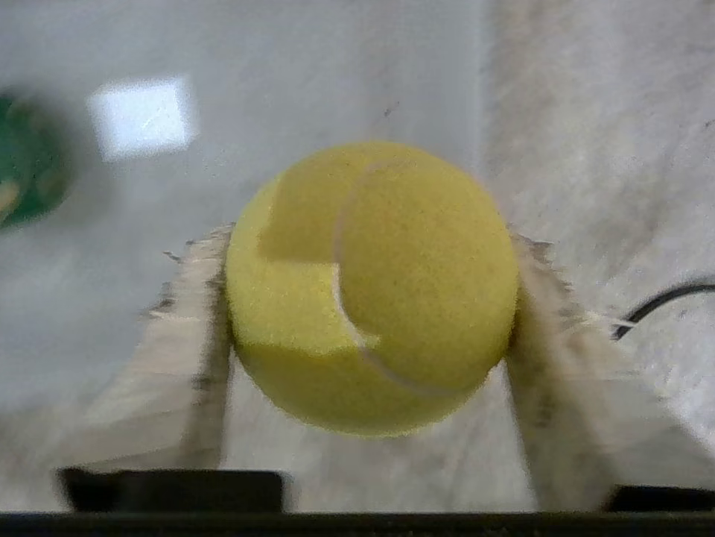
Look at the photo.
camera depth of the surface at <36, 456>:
28.3 cm.
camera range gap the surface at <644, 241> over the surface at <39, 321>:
8.7 cm.
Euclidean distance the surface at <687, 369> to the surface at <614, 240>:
15.8 cm.
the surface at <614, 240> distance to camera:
33.4 cm.
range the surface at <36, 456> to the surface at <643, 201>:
42.4 cm.
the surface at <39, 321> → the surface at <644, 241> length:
38.8 cm.
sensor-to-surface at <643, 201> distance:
32.8 cm.
